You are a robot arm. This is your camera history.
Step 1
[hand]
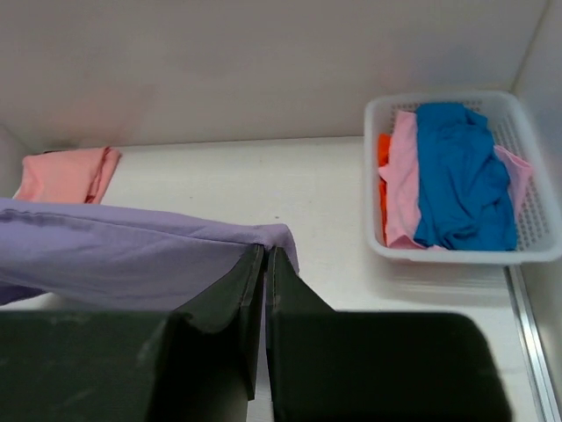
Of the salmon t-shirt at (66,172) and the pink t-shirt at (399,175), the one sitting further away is the salmon t-shirt.
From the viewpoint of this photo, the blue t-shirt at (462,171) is 23.2 inches away.
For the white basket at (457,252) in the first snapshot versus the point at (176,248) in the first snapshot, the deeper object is the white basket at (457,252) in the first snapshot.
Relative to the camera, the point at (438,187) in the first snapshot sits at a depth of 22.6 inches.
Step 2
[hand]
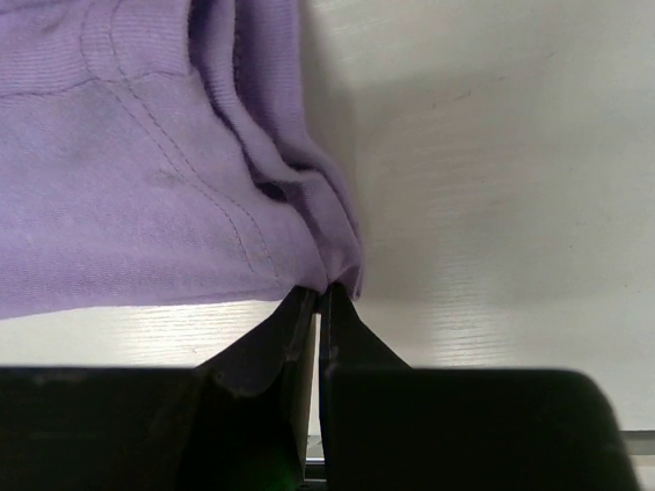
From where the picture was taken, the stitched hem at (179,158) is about 4.0 inches away.
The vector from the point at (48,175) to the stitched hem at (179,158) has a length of 1.4 inches.
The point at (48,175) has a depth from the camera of 4.4 inches.
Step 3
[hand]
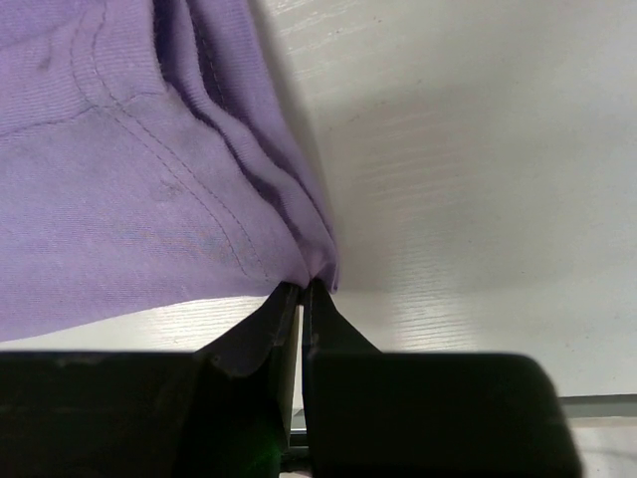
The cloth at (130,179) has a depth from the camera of 4.3 inches.
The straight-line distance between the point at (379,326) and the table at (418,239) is 2.3 inches.
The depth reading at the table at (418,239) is 5.1 inches.
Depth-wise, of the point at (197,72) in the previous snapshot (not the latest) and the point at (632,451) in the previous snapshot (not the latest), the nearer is the point at (197,72) in the previous snapshot (not the latest).
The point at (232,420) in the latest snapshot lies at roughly 2.2 inches from the camera.
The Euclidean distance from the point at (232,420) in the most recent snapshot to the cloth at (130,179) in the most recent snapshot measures 3.1 inches.
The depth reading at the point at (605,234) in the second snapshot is 4.8 inches.
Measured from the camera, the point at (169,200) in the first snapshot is 29.8 inches away.
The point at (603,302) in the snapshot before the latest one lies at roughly 5.7 inches from the camera.
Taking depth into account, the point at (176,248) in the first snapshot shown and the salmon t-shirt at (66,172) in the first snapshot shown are 32.7 inches apart.
